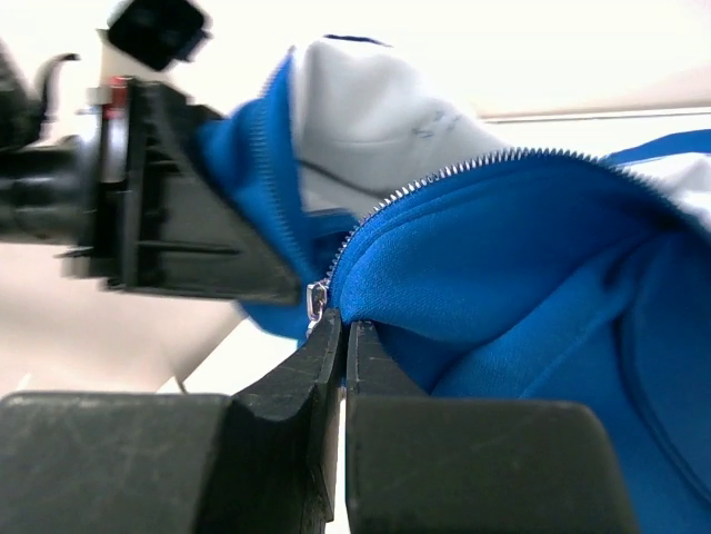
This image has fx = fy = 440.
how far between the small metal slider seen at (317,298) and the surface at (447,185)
approximately 5.9cm

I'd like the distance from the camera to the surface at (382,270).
approximately 13.5cm

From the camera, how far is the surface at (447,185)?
approximately 13.5cm

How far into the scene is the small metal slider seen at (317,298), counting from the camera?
approximately 15.1cm

